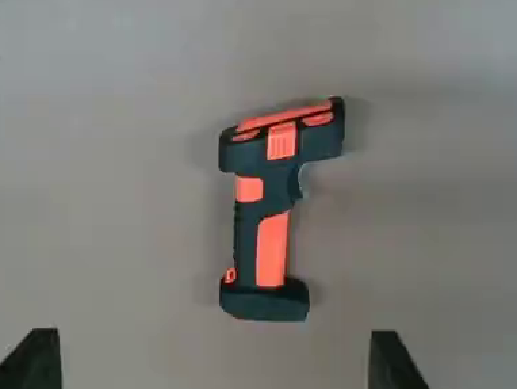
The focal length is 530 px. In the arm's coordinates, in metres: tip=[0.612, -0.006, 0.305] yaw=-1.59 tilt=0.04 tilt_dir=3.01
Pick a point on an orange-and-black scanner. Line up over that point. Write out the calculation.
Orange-and-black scanner: pixel (265, 149)
Spot straight below the gripper: (243, 174)
Gap right in the picture ≈ 0.018 m
Gap up in the picture ≈ 0.021 m
Picture right, in the arm's axes = (cos(yaw), sin(yaw)) = (cos(-1.59), sin(-1.59)) = (-0.019, -1.000)
Picture up, in the arm's axes = (-sin(yaw), cos(yaw)) = (1.000, -0.019)
Move = gap right * picture right + gap up * picture up = 0.018 * (-0.019, -1.000) + 0.021 * (1.000, -0.019) = (0.021, -0.018) m
Target = tip + move = (0.612, -0.006) + (0.021, -0.018) = (0.633, -0.024) m
Length of the move = sqrt(0.021^2 + (-0.018)^2) = 0.028 m
Lined up before moving (within 0.02 m)? 0.028 >= 0.02, so no
